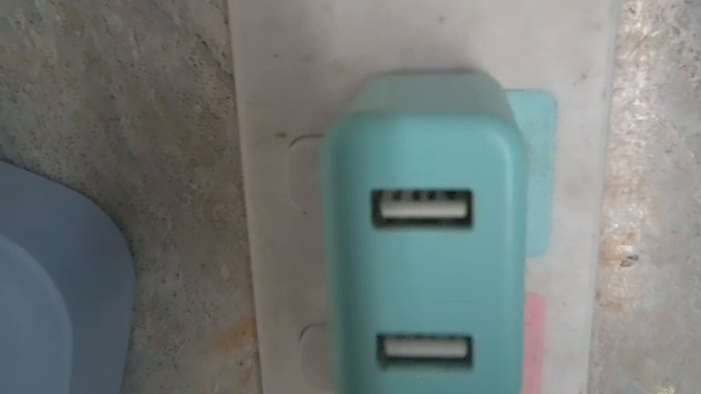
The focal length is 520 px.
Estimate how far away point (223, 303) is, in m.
0.15
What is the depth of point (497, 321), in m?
0.07
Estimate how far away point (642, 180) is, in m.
0.14
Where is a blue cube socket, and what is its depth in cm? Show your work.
Position in the image: (425, 150)
Edge pixels: (325, 248), (525, 248)
Span in pixels = 525 - 325 = 200 px
Real span: about 2.5 cm
Depth = focal length * real span / span in pixels = 520 * 2.5 / 200 = 6.5 cm
